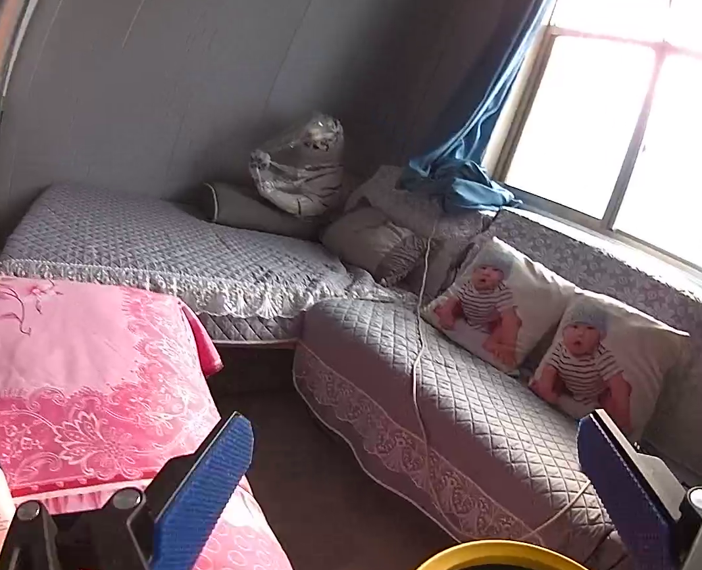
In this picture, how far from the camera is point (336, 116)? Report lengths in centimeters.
210.2
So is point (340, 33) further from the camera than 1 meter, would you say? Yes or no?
Yes
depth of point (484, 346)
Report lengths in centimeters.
116.0
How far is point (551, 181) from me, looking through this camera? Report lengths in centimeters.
184.0
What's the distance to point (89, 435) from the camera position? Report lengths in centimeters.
28.5
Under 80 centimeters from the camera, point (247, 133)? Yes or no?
No
